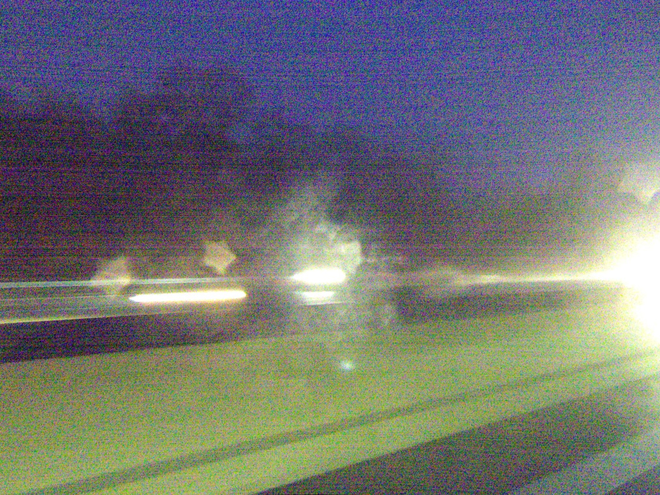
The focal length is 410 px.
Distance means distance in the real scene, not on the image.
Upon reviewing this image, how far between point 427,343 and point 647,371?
3833 millimetres

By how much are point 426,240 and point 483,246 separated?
8.74 m

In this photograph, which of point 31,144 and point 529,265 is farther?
point 529,265

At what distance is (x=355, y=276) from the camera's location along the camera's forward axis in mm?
14302

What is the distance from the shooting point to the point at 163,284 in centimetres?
2724

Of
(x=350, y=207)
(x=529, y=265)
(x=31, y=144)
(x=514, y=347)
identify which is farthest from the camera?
(x=350, y=207)

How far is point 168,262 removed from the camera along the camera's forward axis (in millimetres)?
31541

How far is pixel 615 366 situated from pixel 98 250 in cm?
3263

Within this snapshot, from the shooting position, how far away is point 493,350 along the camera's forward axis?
3.90m

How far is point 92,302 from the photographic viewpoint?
15.3 meters

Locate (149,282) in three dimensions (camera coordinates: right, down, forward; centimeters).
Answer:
(-1220, 227, 2700)

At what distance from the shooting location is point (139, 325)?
14.1 feet

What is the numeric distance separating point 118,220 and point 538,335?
120ft

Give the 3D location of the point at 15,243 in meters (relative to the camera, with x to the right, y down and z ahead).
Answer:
(-22.11, -0.29, 27.93)

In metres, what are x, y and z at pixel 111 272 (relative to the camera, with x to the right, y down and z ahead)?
(-15.57, 1.70, 28.49)

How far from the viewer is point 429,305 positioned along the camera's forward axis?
21.6ft

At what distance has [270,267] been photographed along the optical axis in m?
35.2

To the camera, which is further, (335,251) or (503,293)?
(335,251)

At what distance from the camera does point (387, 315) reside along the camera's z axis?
609 centimetres

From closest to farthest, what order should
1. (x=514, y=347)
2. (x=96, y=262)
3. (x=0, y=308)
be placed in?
(x=514, y=347) → (x=0, y=308) → (x=96, y=262)

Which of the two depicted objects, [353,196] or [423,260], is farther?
[353,196]

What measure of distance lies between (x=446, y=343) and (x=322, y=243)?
3839 centimetres

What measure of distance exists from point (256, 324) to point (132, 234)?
104ft
